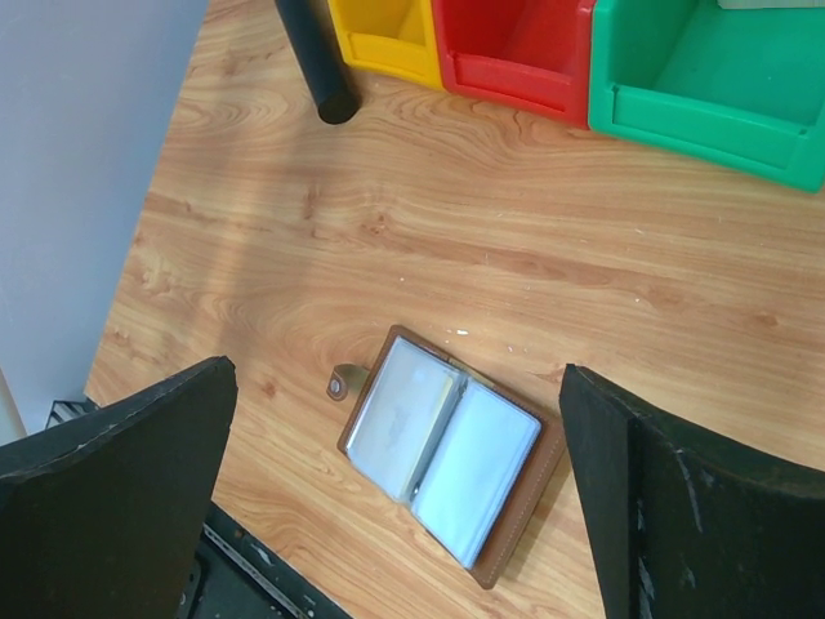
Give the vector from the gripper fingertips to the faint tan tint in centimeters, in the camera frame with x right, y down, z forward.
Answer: (9.4, -5.6, 19.7)
